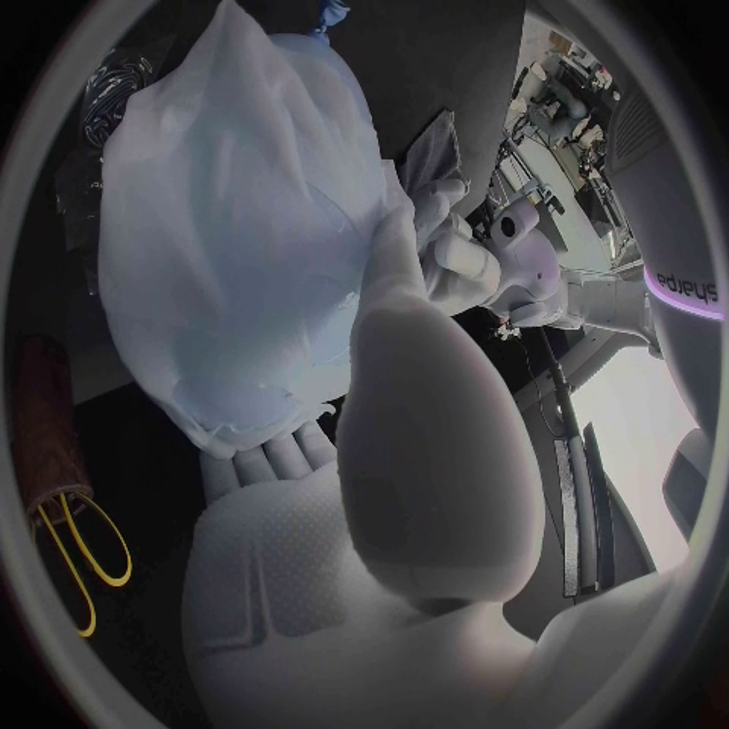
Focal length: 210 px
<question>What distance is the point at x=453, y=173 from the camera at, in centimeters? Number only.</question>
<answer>27.7</answer>
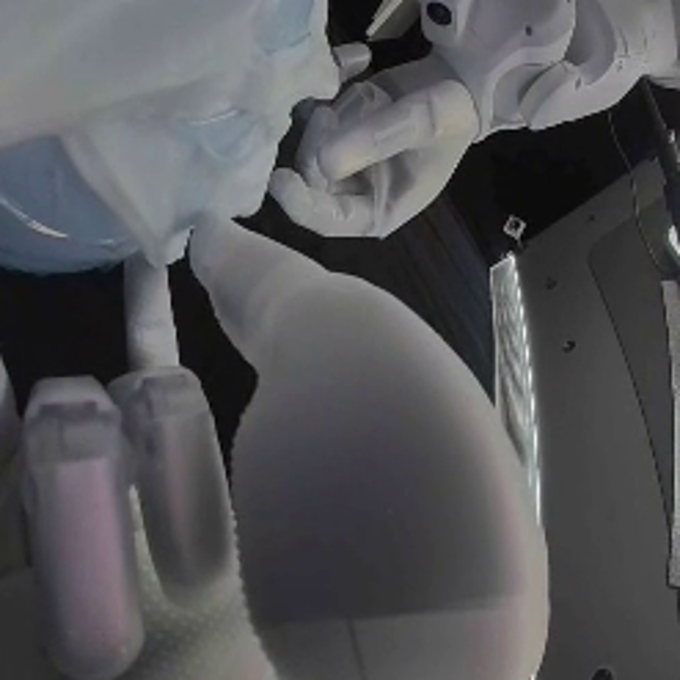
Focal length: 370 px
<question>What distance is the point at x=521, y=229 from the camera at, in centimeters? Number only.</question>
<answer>273.1</answer>
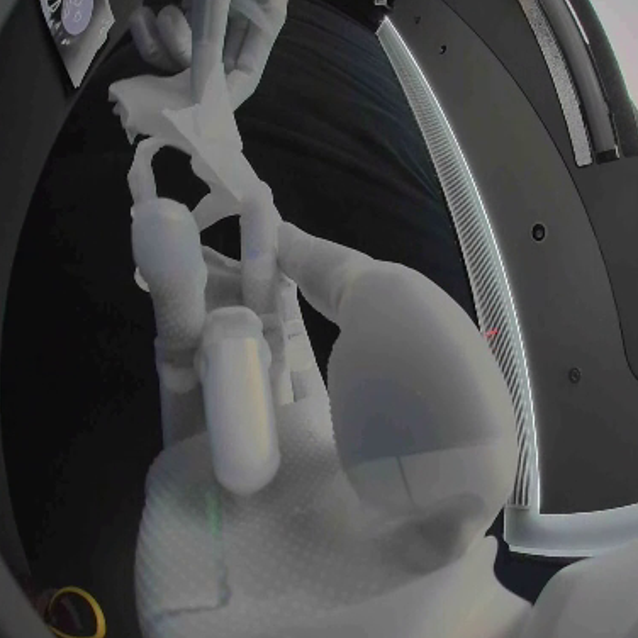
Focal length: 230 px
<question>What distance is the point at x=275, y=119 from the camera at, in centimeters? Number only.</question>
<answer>76.3</answer>
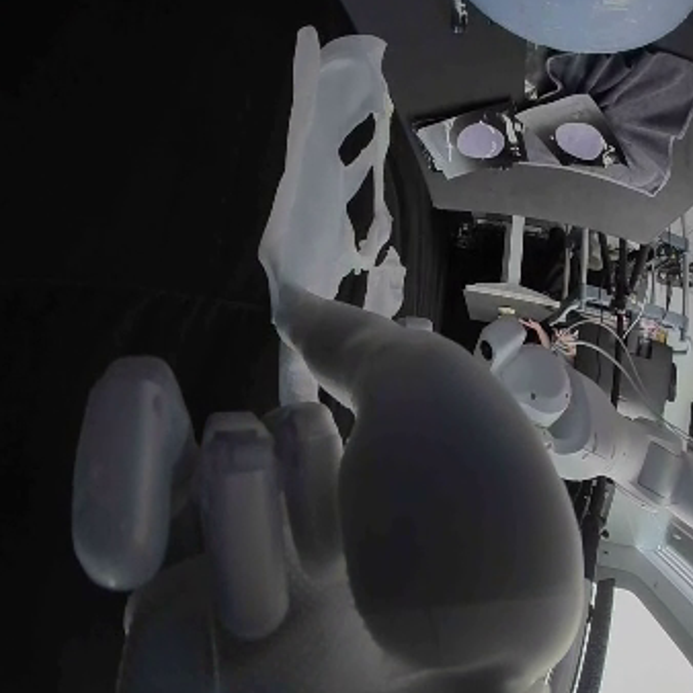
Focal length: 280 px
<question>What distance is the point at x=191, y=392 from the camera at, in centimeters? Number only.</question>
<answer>49.2</answer>
